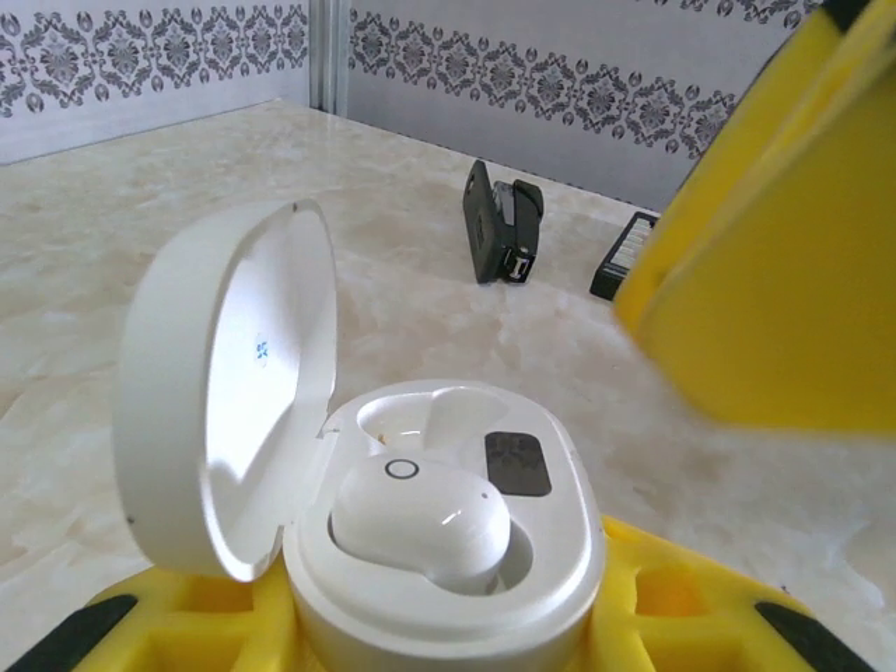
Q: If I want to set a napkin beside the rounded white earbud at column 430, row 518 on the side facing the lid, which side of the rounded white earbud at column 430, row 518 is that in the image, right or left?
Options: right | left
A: left
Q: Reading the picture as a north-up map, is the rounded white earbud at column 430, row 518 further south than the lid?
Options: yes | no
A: yes
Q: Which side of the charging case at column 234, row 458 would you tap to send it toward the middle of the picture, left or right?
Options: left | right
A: left
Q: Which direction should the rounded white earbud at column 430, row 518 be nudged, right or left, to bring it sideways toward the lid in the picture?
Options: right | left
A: left
